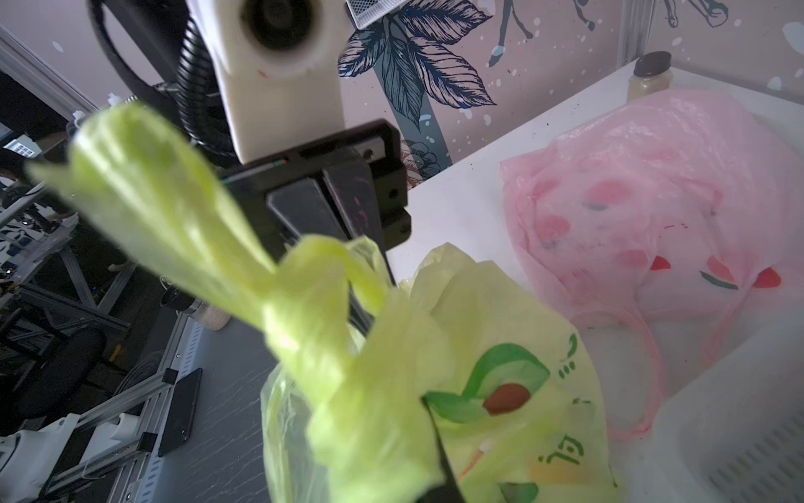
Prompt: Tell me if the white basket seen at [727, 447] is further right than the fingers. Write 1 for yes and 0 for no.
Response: 1

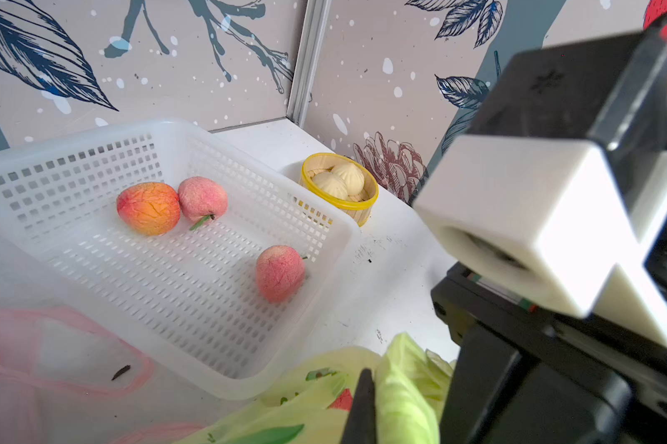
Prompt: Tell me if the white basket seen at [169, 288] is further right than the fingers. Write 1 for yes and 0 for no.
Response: 0

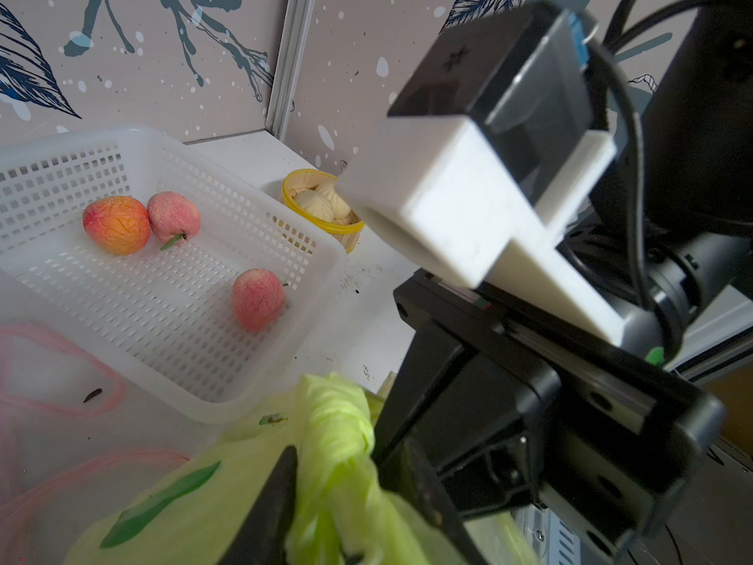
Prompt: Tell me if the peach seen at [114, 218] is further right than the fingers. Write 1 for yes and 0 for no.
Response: 0

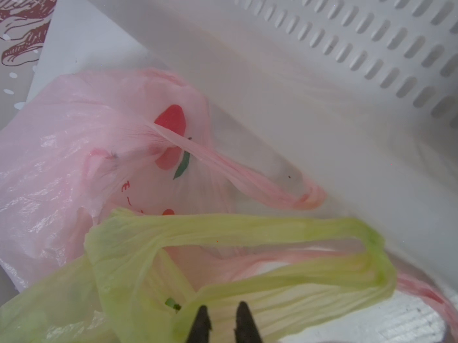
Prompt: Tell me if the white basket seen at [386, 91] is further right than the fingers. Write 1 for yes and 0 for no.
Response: 1

